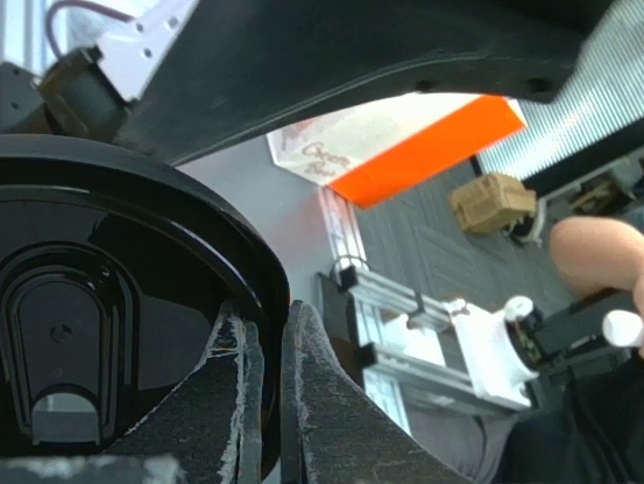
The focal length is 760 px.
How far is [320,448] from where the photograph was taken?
0.077 meters

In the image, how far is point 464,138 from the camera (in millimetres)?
1047

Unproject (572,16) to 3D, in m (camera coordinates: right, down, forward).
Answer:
(0.064, -0.058, 0.197)

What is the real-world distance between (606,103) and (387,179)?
3973mm

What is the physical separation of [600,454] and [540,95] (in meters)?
0.989

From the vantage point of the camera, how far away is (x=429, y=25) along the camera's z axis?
19.3 centimetres

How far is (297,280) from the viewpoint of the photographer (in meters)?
0.913

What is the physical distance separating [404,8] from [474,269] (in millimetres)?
3839

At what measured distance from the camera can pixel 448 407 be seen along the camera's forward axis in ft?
3.663

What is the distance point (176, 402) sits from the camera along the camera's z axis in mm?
91

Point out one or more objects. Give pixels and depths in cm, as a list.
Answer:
- black lid (26, 317): 13.9 cm

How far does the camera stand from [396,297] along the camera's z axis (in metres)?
1.049

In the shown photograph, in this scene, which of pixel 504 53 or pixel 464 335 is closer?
pixel 504 53

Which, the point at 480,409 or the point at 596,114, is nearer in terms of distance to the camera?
the point at 480,409

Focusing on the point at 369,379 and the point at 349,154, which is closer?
the point at 369,379

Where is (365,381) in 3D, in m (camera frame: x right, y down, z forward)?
(0.050, 0.167, 0.917)

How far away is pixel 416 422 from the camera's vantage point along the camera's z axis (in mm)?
1018

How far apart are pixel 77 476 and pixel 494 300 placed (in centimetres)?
408.3
